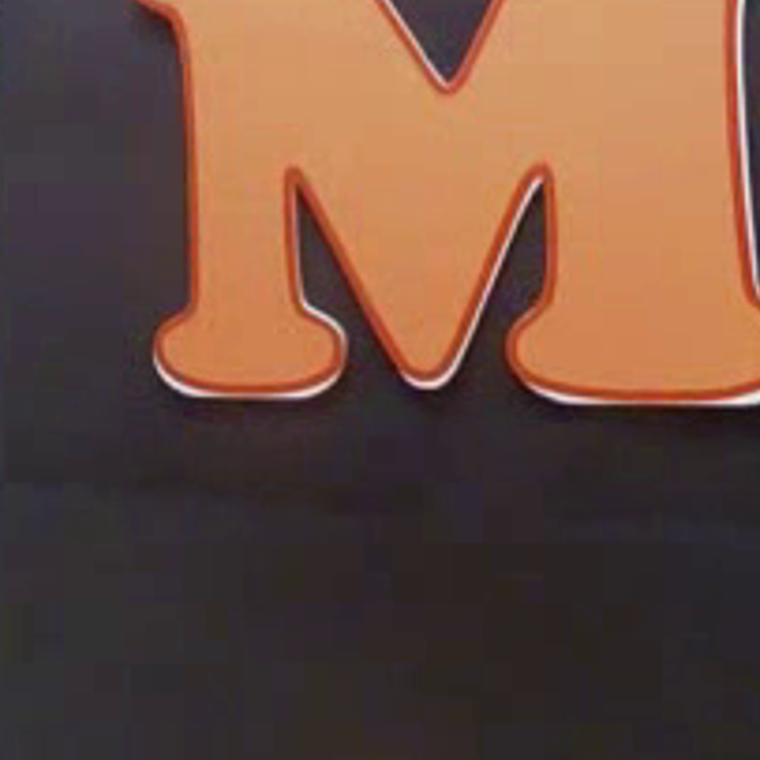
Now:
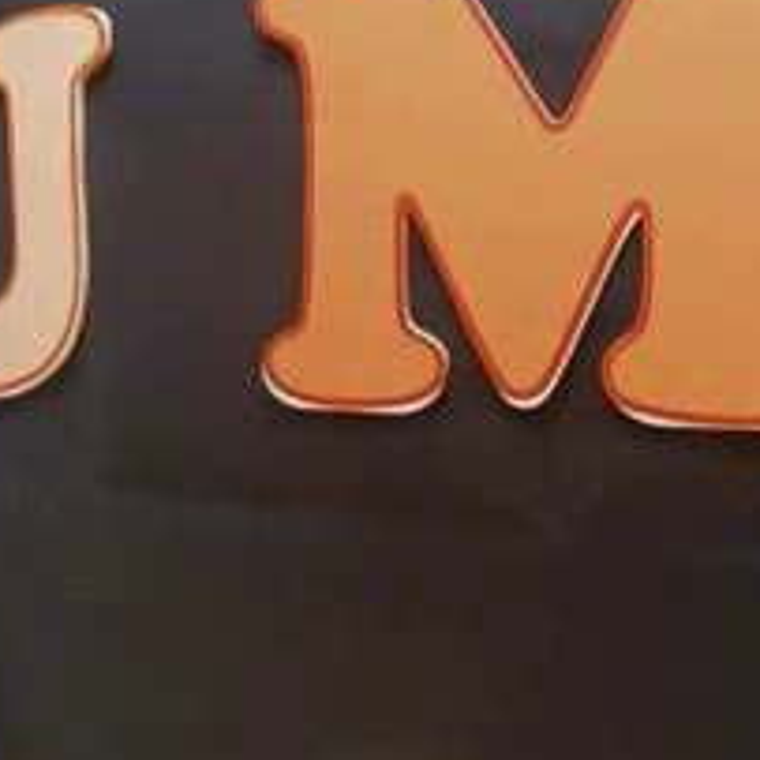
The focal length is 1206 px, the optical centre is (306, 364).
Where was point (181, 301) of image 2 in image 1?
[71, 287]
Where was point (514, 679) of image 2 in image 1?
[436, 670]
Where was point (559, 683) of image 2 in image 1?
[483, 672]
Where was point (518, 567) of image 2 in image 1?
[432, 554]
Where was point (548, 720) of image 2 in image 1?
[474, 711]
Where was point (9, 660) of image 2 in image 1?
out of view
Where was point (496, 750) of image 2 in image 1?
[422, 743]
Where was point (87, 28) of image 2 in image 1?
out of view
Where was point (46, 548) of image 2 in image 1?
out of view
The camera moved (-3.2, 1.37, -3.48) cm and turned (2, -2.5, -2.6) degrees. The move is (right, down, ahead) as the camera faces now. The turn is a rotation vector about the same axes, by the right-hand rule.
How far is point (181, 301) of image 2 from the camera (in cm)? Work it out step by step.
Match in image 1: (71, 287)
Lens distortion: too large to triangulate
Depth by eye ≈ 79.8 cm
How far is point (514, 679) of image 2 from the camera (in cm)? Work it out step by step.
Match in image 1: (436, 670)
Lens distortion: too large to triangulate
Depth by eye ≈ 72.9 cm
